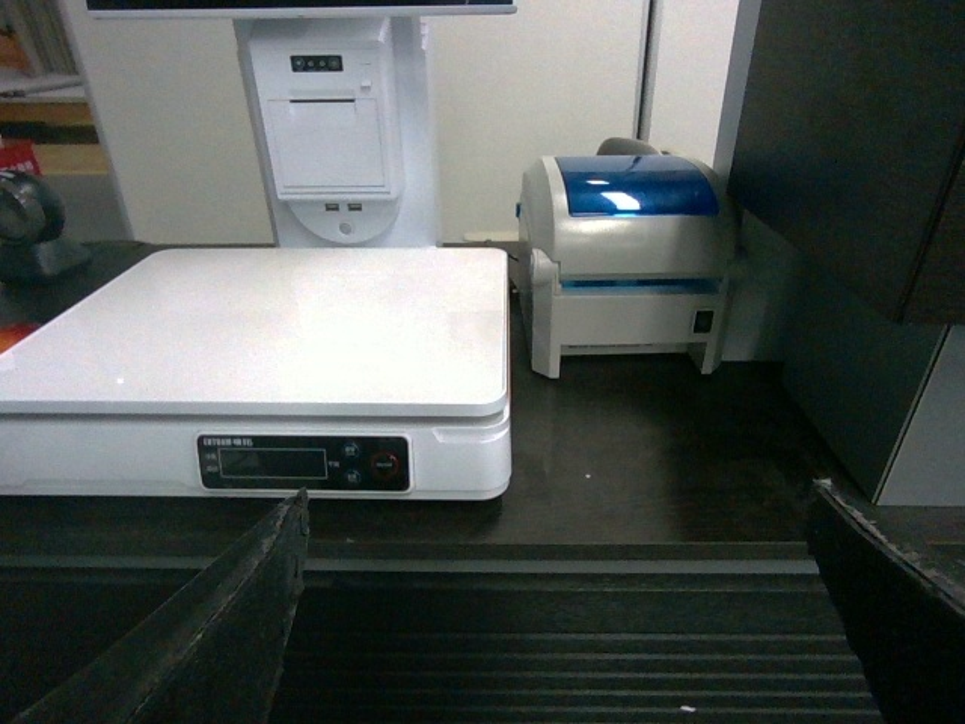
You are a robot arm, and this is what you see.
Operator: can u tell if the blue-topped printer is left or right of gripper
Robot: right
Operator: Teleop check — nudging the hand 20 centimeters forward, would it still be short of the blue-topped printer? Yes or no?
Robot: yes
